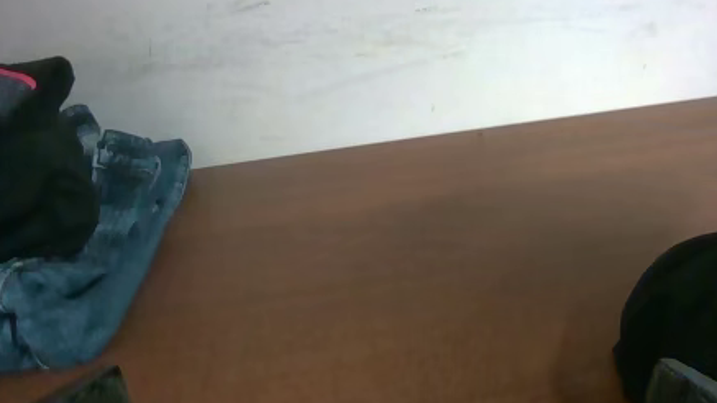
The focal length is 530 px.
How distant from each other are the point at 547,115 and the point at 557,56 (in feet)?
0.240

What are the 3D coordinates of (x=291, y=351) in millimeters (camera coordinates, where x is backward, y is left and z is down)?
(-356, 44, 99)

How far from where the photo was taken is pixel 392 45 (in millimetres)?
589

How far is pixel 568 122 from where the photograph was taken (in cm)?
63.3

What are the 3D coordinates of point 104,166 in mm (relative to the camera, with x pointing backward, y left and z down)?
(-474, 219, -31)

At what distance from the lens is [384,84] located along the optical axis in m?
0.609

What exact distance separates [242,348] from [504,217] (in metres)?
0.247

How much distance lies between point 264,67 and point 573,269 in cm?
38.3

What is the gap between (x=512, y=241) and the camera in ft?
1.423

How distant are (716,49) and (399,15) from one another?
0.399 meters

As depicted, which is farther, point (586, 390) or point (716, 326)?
point (586, 390)

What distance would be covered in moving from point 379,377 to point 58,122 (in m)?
0.332

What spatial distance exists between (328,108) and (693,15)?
1.456 ft

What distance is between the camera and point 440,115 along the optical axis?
2.078ft

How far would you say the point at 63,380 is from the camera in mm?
356

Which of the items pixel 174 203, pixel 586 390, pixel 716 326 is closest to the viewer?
pixel 716 326

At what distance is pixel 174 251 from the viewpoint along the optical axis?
0.483 metres

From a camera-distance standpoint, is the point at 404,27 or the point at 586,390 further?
the point at 404,27

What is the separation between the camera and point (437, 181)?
541mm

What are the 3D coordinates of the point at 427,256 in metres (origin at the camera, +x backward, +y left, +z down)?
(-0.430, -0.056, 0.044)

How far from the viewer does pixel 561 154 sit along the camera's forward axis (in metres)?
0.561

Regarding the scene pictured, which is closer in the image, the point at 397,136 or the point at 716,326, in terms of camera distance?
the point at 716,326

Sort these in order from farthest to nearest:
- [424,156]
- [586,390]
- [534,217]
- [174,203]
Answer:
[424,156], [174,203], [534,217], [586,390]
